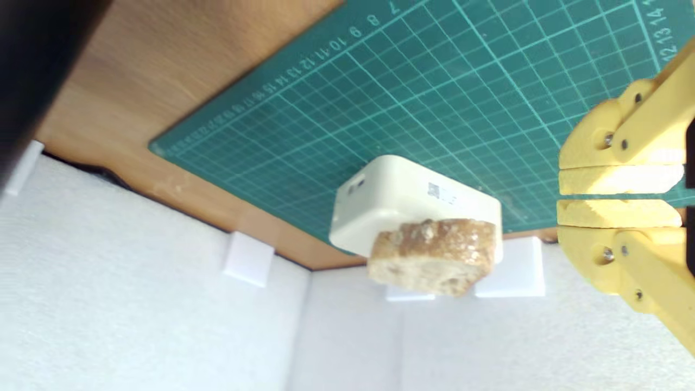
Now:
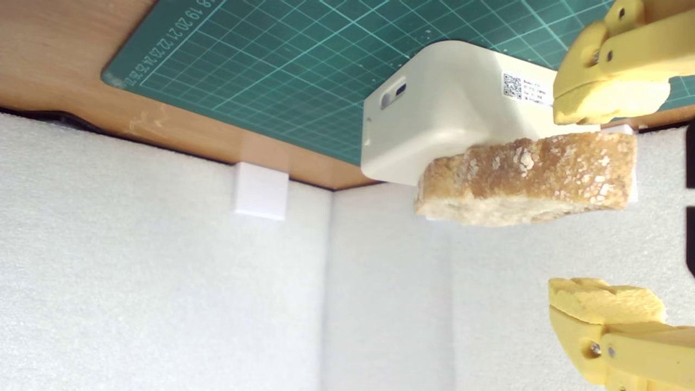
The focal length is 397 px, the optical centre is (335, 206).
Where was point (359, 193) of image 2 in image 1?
[332, 274]
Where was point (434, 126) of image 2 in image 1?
[378, 206]
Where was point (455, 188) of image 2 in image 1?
[390, 251]
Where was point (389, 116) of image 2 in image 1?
[352, 200]
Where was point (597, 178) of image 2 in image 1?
[469, 247]
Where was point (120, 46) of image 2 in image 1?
[171, 128]
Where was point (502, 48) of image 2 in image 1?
[427, 165]
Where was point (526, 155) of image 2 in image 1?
[429, 229]
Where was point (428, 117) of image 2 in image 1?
[374, 201]
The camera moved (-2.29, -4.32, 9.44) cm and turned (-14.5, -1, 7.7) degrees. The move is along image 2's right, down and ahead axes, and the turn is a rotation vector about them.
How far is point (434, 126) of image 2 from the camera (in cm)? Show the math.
In image 1: (378, 206)
Lens distortion: small
Corrected for the turn = (378, 206) rotated by (14.5, 1, -7.7) degrees = (379, 97)
Shift in x = 379 - 434 = -55 px
Pixels from centre = 379 - 335 = 44 px
Depth = (focal length × move right - pixels from centre × move ahead) / shift = (397 × (-2.29) - 44 × 9.44) / (-55) = (-909.13 - 415.36) / (-55) = -1324.49 / (-55) = 24.1 cm
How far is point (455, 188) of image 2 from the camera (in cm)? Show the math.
In image 1: (390, 251)
Lens distortion: small
Corrected for the turn = (390, 251) rotated by (14.5, 1, -7.7) degrees = (396, 142)
Shift in x = 396 - 455 = -59 px
Pixels from centre = 396 - 335 = 61 px
Depth = (focal length × move right - pixels from centre × move ahead) / shift = (397 × (-2.29) - 61 × 9.44) / (-59) = (-909.13 - 575.84) / (-59) = -1484.97 / (-59) = 25.2 cm
